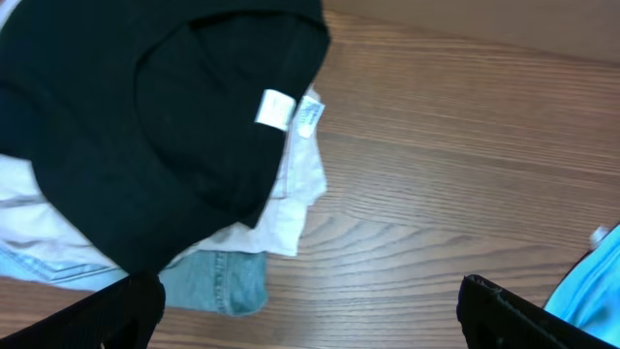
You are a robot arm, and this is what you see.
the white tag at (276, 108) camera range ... 9.1 in.
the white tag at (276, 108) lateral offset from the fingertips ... 1.0 in left.
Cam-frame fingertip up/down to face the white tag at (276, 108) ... Up.
